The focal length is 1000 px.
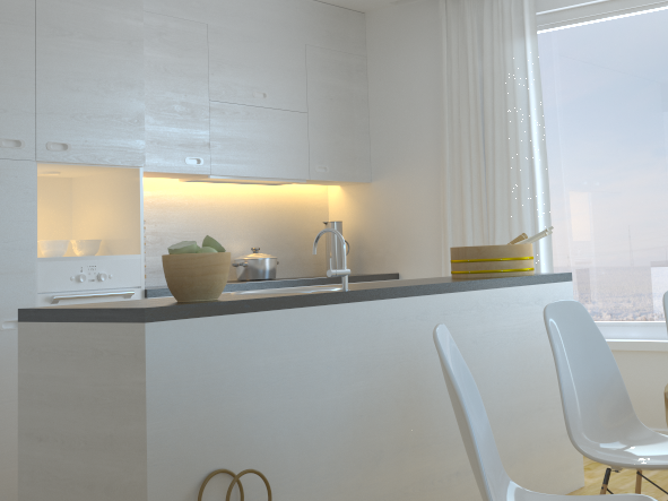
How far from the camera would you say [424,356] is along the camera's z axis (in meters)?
3.67

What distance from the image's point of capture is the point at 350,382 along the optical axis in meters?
3.36

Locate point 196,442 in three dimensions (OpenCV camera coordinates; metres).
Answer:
(-0.38, 0.52, 2.87)

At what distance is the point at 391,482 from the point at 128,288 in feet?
6.43

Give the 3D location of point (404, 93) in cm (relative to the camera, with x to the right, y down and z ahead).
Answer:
(45, -102, 645)

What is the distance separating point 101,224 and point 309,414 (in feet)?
7.82

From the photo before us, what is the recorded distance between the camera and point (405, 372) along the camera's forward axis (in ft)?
11.8

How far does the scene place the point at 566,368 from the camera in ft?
9.75

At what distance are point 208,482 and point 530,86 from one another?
3.59m

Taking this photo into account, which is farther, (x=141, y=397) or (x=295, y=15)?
(x=295, y=15)

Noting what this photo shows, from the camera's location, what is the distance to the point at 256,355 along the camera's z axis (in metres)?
3.05

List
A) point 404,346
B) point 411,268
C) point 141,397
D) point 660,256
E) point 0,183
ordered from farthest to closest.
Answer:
point 411,268
point 660,256
point 0,183
point 404,346
point 141,397

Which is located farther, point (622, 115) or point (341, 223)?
point (341, 223)

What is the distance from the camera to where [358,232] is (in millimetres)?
6724

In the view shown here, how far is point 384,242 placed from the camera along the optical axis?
658cm

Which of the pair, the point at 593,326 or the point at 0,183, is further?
the point at 0,183

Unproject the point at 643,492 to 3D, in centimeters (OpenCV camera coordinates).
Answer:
(134, 104, 435)

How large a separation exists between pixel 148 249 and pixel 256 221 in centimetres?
85

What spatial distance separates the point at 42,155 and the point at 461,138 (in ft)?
8.42

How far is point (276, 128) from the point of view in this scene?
19.6ft

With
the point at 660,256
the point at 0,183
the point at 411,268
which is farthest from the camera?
the point at 411,268

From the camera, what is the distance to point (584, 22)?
565cm

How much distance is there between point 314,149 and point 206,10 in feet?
3.72
